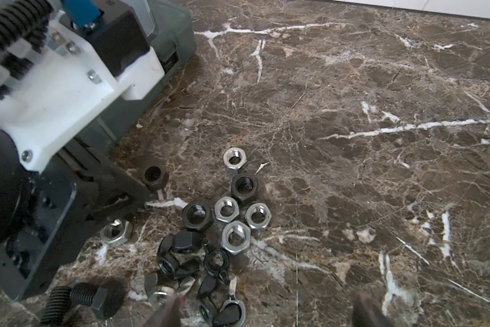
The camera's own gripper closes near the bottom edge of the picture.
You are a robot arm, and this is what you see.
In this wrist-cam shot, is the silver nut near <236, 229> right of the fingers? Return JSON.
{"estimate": false}
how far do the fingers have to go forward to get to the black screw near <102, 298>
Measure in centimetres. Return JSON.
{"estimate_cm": 6.2}
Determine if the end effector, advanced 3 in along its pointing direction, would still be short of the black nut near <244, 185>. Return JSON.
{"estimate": true}
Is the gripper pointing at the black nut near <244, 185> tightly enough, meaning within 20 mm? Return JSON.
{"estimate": false}
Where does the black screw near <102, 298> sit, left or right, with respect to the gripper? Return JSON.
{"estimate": "left"}
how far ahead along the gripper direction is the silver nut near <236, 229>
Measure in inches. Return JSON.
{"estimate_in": 4.5}
